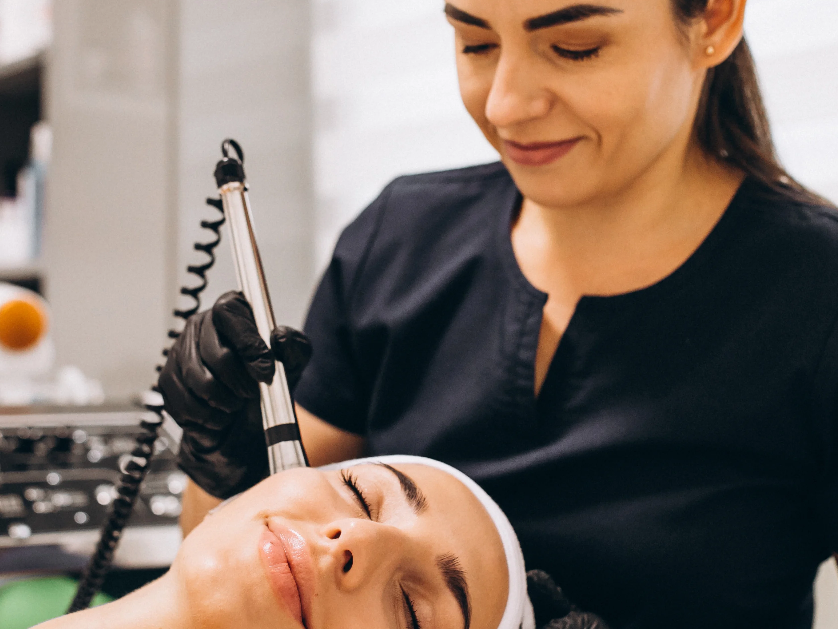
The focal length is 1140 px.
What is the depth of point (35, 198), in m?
2.545
